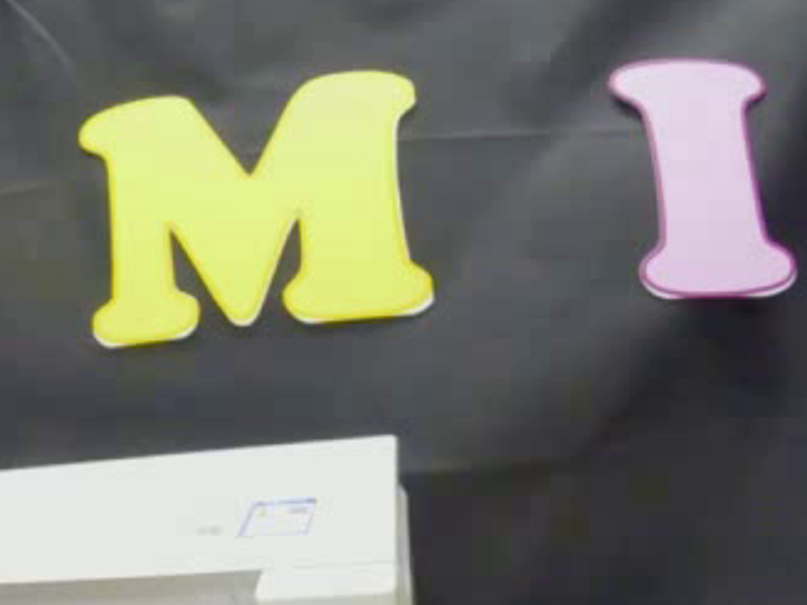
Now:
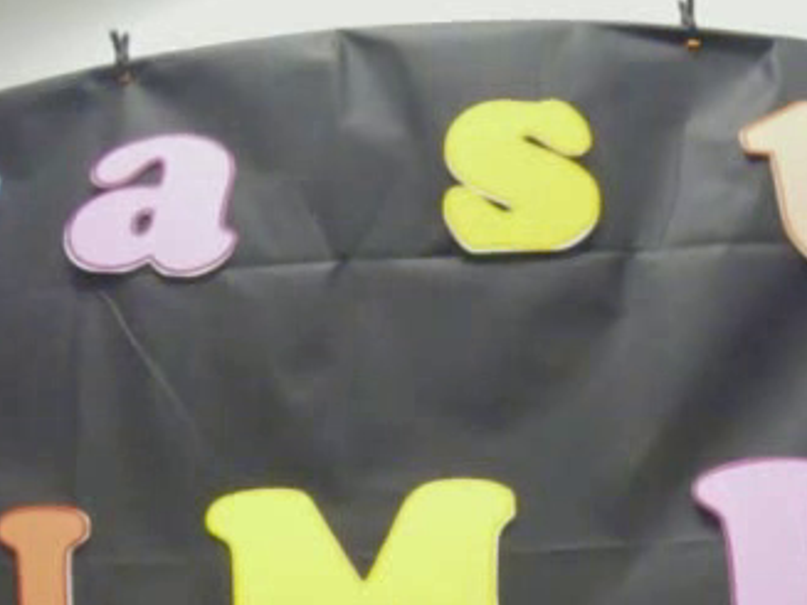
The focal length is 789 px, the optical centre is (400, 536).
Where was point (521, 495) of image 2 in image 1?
[421, 84]
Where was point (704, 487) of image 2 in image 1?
[622, 80]
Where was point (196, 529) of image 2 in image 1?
[69, 148]
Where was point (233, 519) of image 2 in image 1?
[108, 132]
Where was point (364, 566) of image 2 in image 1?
[249, 161]
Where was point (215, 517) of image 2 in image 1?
[90, 133]
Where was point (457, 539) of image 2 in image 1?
[351, 128]
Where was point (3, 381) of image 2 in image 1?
out of view
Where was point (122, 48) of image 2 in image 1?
out of view
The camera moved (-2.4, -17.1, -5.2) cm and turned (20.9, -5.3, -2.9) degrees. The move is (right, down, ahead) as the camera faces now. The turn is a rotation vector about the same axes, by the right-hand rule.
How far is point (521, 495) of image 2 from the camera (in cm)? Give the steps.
Same point in image 1: (421, 84)
Lens distortion: too large to triangulate
Estimated depth ≈ 83.7 cm
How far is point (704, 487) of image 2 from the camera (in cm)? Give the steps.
Same point in image 1: (622, 80)
Lens distortion: too large to triangulate
Estimated depth ≈ 80.7 cm
